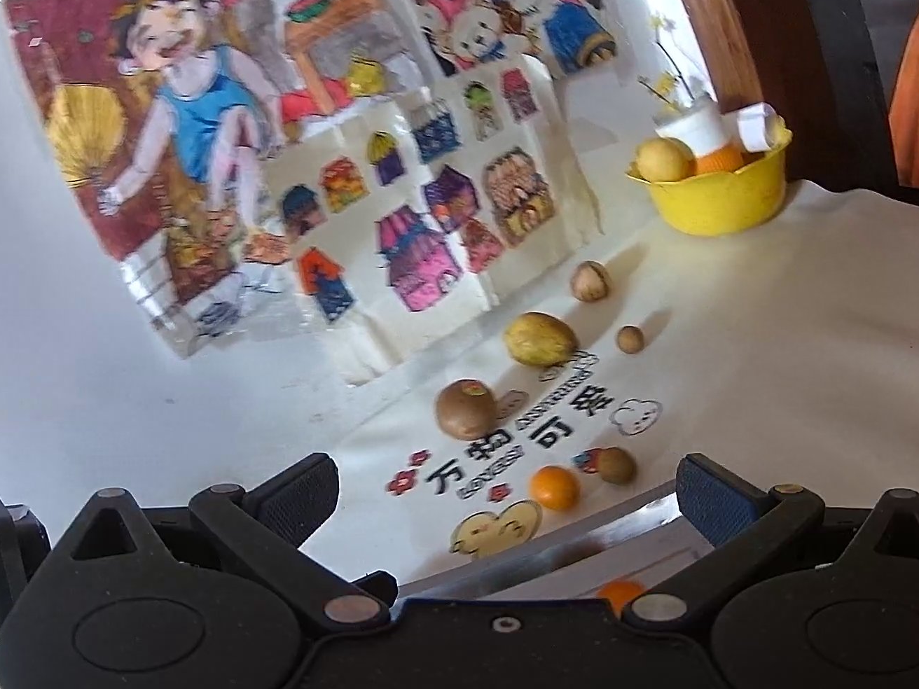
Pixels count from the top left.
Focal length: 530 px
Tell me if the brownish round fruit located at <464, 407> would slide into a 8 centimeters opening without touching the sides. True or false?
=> true
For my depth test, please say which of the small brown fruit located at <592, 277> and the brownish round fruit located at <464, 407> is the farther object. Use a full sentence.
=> Of the pair the small brown fruit located at <592, 277> and the brownish round fruit located at <464, 407>, the one farther out is the small brown fruit.
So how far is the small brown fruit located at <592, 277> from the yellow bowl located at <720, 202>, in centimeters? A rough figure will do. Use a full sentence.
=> The estimated distance from the yellow bowl located at <720, 202> to the small brown fruit located at <592, 277> is 17 centimeters.
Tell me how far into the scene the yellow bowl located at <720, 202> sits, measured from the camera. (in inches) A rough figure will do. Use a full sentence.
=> Measured from the camera, the yellow bowl located at <720, 202> is 21 inches away.
